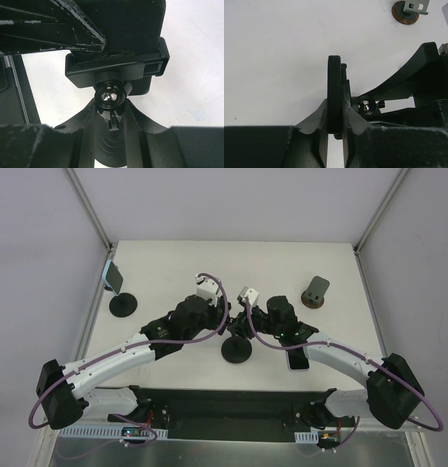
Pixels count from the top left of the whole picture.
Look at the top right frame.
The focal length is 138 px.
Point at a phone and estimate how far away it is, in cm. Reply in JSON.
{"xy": [334, 78], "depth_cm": 12.0}
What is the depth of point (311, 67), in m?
0.379
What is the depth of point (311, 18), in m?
0.417
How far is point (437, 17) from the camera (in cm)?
46.9
